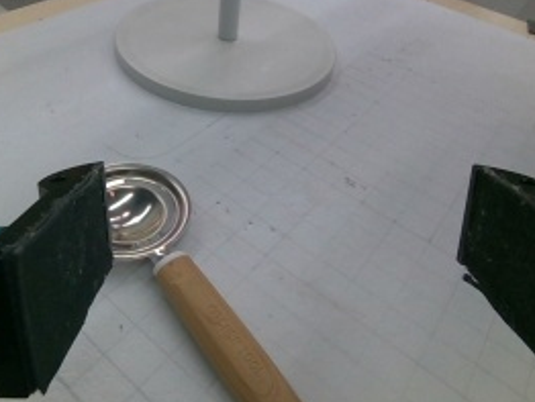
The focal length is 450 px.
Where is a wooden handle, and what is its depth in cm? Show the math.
Location: (252, 376)
Edge pixels: (207, 354), (244, 325)
Apparent span = √((244 − 207)² + (354 − 325)²) = 47 px
Actual span ≈ 2.1 cm
Distance from the camera = focal length × actual span ÷ apparent span = 450 × 2.1 ÷ 47 = 20.1 cm
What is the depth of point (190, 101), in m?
0.35
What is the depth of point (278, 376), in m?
0.19
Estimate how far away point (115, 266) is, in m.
0.24
